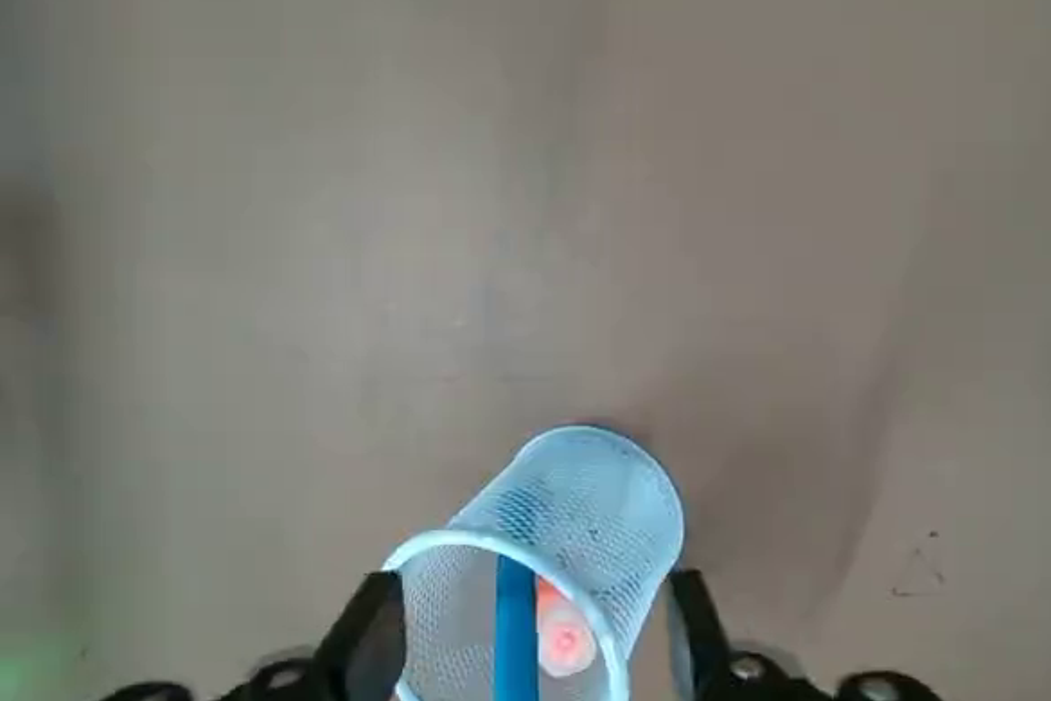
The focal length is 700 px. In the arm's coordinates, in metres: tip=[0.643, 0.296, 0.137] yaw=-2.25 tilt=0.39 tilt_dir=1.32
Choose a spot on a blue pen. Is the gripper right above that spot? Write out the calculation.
Blue pen: at (516, 635)
Spot straight below the gripper: (675, 399)
Offset right in the image: about -0.031 m
Offset up in the image: about -0.056 m
Image right, in the arm's axes = (cos(yaw), sin(yaw)) = (cos(-2.25), sin(-2.25)) = (-0.628, -0.778)
Image up, in the arm's axes = (-sin(yaw), cos(yaw)) = (0.778, -0.628)
Move = offset right * image right + offset up * image up = -0.031 * (-0.628, -0.778) + (-0.056) * (0.778, -0.628) = (-0.024, 0.059) m
New position = tip + move = (0.643, 0.296) + (-0.024, 0.059) = (0.619, 0.355) m
Length of the move = sqrt((-0.024)^2 + 0.059^2) = 0.064 m
Lined up (within 0.02 m)? 0.064 >= 0.02, so no
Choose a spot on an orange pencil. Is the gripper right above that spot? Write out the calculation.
Orange pencil: at (566, 642)
Spot straight below the gripper: (675, 399)
Offset right in the image: about -0.018 m
Offset up in the image: about -0.065 m
Image right, in the arm's axes = (cos(yaw), sin(yaw)) = (cos(-2.25), sin(-2.25)) = (-0.628, -0.778)
Image up, in the arm's axes = (-sin(yaw), cos(yaw)) = (0.778, -0.628)
Move = offset right * image right + offset up * image up = -0.018 * (-0.628, -0.778) + (-0.065) * (0.778, -0.628) = (-0.039, 0.055) m
New position = tip + move = (0.643, 0.296) + (-0.039, 0.055) = (0.604, 0.351) m
Length of the move = sqrt((-0.039)^2 + 0.055^2) = 0.067 m
Lined up (within 0.02 m)? 0.067 >= 0.02, so no
